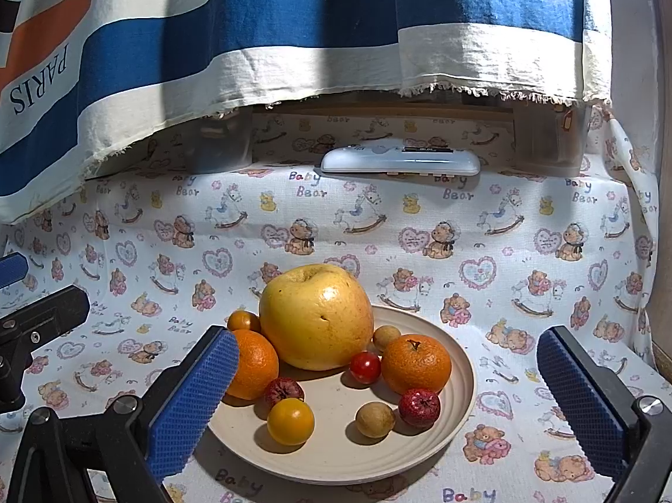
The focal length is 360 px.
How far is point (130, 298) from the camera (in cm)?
33.9
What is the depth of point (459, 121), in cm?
43.4
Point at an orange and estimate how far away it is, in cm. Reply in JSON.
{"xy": [416, 361], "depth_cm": 22.8}
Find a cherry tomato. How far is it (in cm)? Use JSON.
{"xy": [364, 364], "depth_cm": 24.3}
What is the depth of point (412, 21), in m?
0.247
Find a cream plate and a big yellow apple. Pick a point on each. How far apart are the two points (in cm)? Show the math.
Cream plate: pixel (338, 453), depth ≈ 18.3 cm
Big yellow apple: pixel (316, 314), depth ≈ 23.6 cm
Offset in the image plane ≈ 7.9 cm
Depth offset = 23.6 - 18.3 = 5.3 cm
Straight-line distance = √(offset in the image plane² + depth offset²) = √(7.9² + 5.3²) = 9.5 cm
